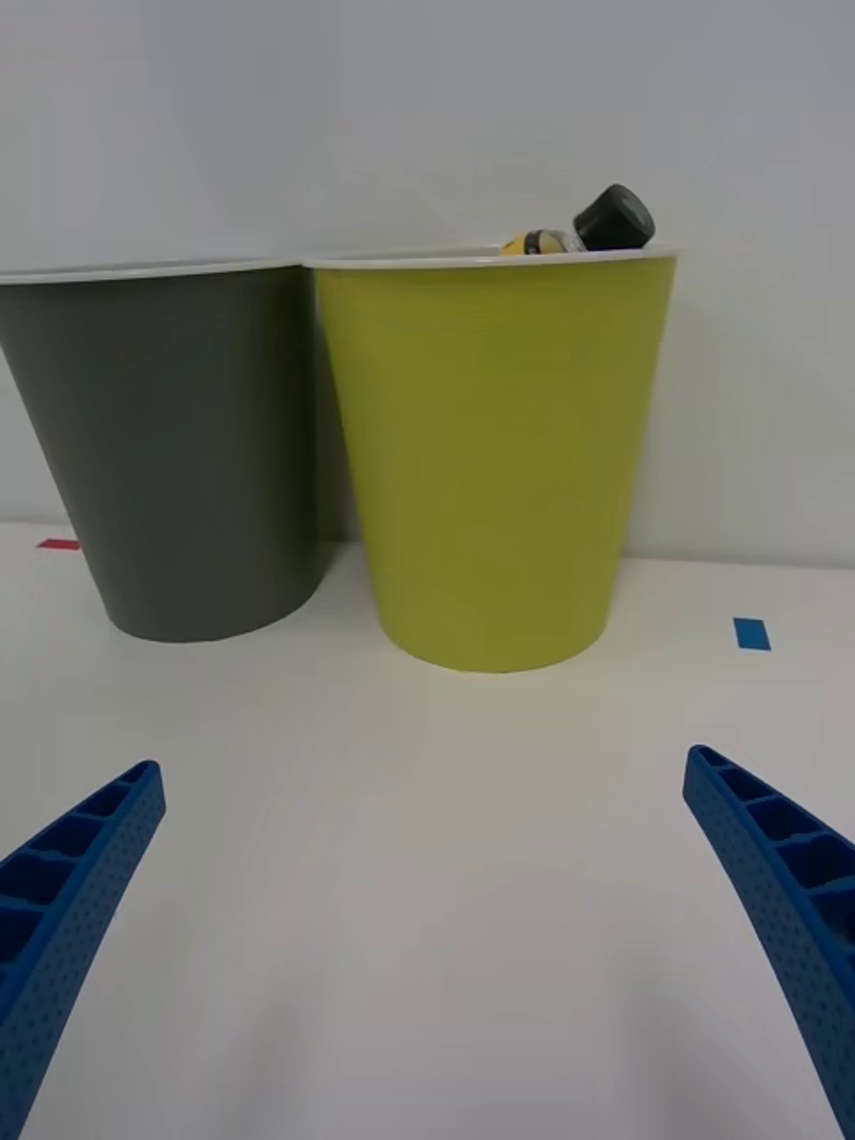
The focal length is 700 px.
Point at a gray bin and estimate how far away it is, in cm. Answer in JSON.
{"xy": [182, 440], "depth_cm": 39.3}
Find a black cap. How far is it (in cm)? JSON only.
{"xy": [615, 216], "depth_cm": 30.5}
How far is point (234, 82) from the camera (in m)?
0.445
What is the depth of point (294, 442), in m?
0.447
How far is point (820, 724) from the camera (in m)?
0.368
